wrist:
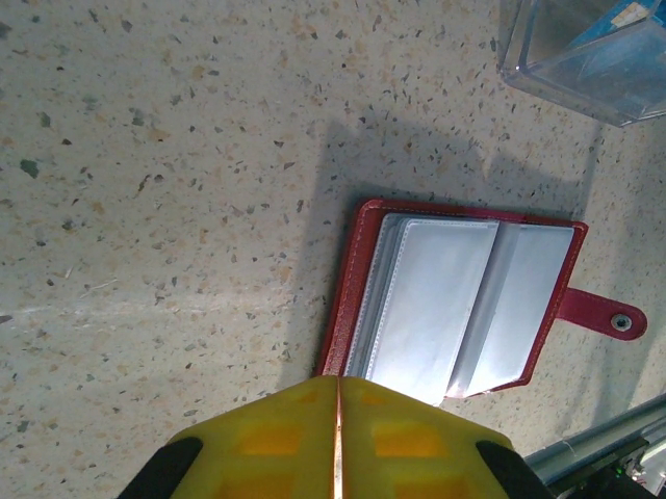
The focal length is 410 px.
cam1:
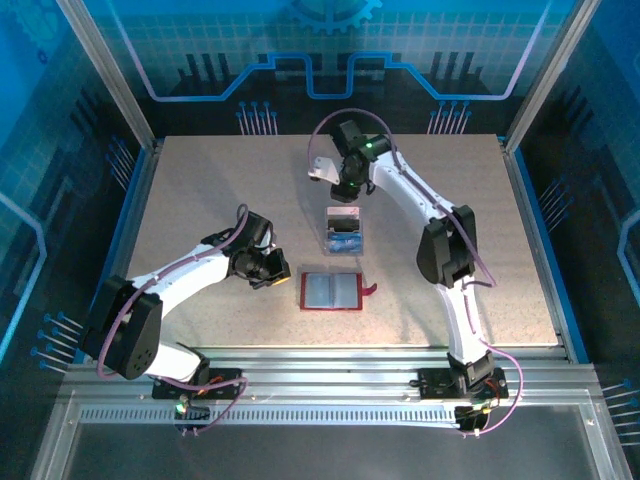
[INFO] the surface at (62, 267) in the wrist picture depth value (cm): 11
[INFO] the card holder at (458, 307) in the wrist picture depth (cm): 18
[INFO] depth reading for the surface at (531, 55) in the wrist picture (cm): 16
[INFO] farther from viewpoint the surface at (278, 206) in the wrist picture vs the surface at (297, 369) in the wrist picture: surface at (297, 369) in the wrist picture
